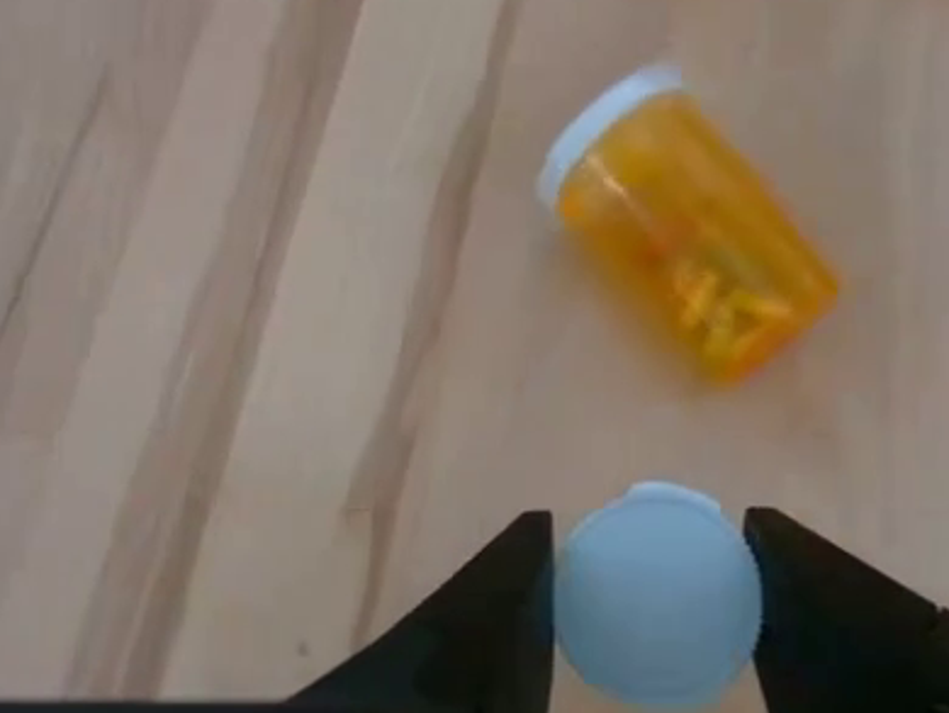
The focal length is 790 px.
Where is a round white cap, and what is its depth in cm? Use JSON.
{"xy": [658, 609], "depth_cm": 9.5}
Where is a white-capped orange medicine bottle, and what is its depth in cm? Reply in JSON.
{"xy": [653, 191], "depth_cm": 17.7}
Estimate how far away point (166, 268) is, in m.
0.22
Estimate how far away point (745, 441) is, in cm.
20.0
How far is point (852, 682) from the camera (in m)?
0.07
